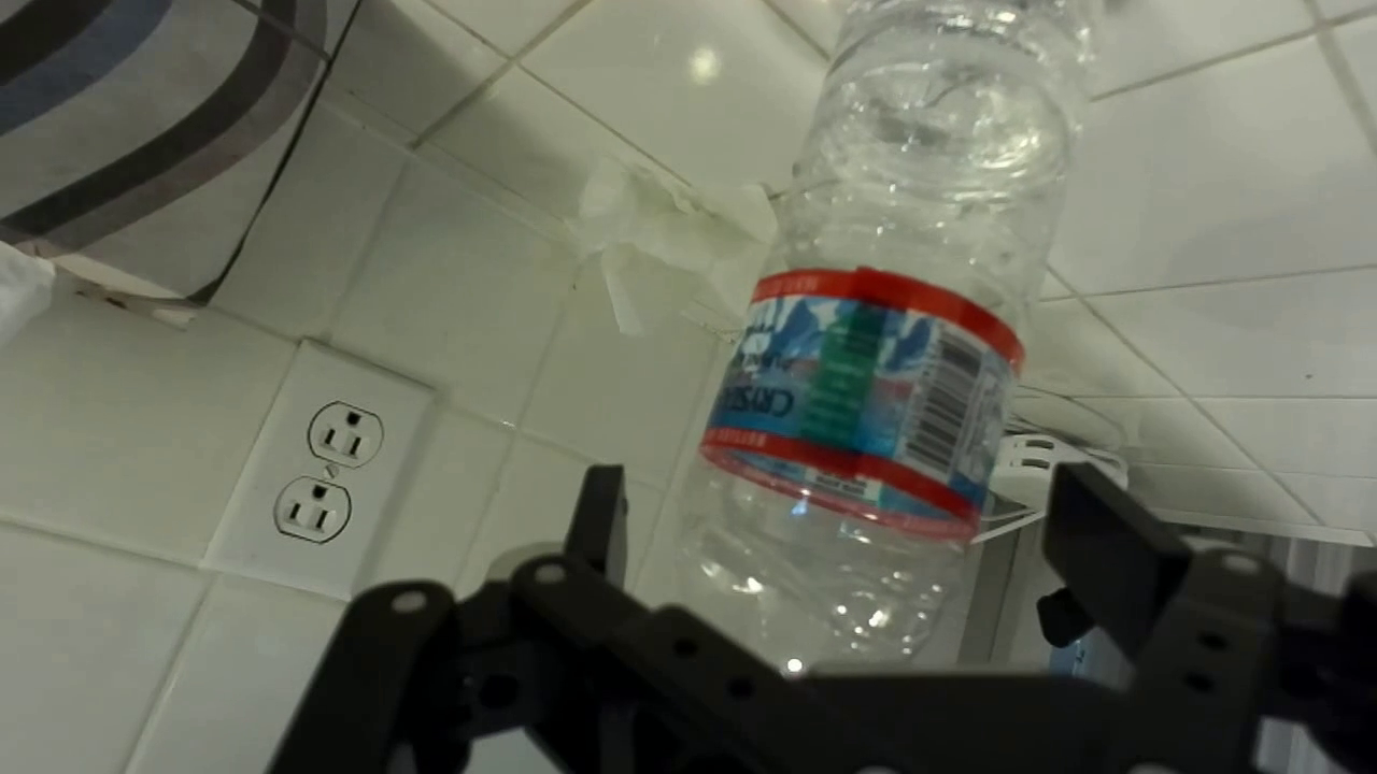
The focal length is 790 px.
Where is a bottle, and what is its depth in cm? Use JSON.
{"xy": [834, 485], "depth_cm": 15.0}
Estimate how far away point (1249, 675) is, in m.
0.086
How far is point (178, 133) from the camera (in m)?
0.255
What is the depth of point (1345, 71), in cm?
18.3
